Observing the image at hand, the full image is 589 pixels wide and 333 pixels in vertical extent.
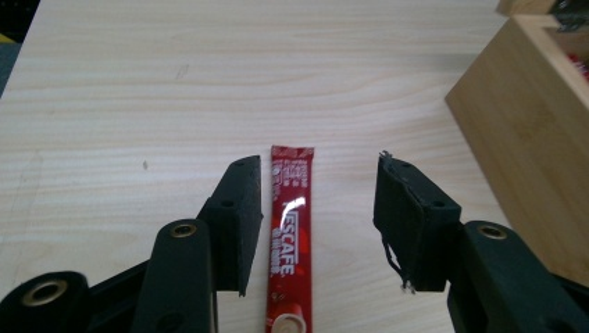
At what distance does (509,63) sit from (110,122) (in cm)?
25.4

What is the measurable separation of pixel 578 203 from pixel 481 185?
0.056 m

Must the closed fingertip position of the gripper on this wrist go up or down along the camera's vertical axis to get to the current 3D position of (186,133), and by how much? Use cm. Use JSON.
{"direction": "up", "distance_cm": 2.9}

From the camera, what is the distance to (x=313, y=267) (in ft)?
0.537

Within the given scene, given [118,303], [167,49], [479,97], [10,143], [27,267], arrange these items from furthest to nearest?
[167,49] > [479,97] > [10,143] > [27,267] > [118,303]

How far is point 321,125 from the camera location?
21.3cm

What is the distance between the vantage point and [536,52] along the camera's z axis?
0.550ft

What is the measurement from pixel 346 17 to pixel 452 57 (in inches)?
4.09

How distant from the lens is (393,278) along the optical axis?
16.7 cm

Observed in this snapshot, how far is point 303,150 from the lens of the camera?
196 millimetres

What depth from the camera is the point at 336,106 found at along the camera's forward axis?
0.225m

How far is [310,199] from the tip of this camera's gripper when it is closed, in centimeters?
6.8

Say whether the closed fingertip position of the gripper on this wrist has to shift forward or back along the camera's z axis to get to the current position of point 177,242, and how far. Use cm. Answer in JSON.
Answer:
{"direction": "back", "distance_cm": 4.8}

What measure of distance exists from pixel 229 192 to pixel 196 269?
0.086 ft

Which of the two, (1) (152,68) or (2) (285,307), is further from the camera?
(1) (152,68)

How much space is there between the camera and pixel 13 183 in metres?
0.165

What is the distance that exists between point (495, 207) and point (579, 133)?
65mm

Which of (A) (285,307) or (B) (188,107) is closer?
(A) (285,307)

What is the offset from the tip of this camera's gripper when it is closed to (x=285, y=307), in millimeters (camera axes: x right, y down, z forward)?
(-14, 62, 34)

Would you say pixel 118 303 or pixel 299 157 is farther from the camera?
pixel 299 157

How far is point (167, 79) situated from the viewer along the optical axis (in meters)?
0.216

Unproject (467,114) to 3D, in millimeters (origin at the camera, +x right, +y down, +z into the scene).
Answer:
(127, -39, 221)

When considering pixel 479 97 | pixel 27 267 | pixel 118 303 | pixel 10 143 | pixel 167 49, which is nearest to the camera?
pixel 118 303

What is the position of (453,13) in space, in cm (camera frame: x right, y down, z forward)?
(16.6, -16.0, 31.2)

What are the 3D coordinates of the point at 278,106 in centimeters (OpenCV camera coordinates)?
(-1.2, -4.4, 21.7)

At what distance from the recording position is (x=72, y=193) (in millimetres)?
167

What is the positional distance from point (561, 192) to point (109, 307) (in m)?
0.207
